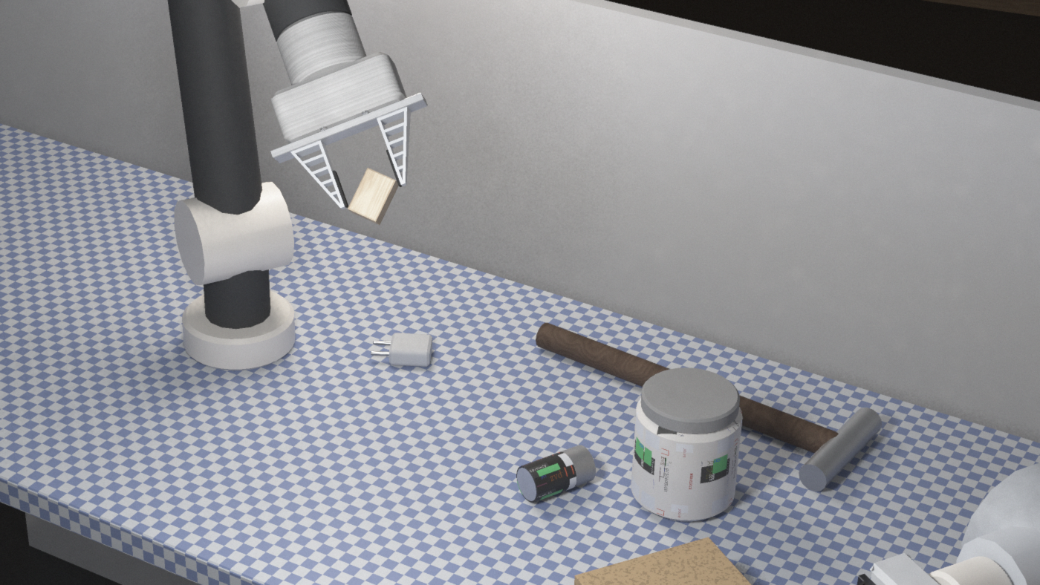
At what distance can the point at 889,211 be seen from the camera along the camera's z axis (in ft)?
6.608

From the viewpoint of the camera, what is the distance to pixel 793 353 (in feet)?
7.059

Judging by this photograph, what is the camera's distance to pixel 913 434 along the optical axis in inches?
70.13

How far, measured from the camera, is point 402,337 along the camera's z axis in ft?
6.127

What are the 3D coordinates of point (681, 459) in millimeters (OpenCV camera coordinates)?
(134, 138, 1621)

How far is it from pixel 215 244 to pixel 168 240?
11.62 inches

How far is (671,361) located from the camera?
6.163 ft

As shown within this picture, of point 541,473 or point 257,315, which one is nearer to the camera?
point 541,473

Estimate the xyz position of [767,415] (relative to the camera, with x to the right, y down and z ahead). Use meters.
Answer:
(0.222, 0.111, 1.760)

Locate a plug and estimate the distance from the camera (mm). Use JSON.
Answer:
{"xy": [407, 350], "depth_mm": 1849}

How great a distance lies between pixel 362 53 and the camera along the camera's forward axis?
1.499 metres

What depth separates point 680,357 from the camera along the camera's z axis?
6.183ft

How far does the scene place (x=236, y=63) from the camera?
5.753 feet

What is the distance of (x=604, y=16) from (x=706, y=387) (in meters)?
0.579

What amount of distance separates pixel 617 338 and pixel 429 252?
49.4 cm

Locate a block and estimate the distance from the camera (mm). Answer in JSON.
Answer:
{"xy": [373, 196], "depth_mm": 1481}

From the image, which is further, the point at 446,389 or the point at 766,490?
the point at 446,389

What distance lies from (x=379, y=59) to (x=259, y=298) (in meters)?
0.423

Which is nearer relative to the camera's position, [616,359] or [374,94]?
[374,94]
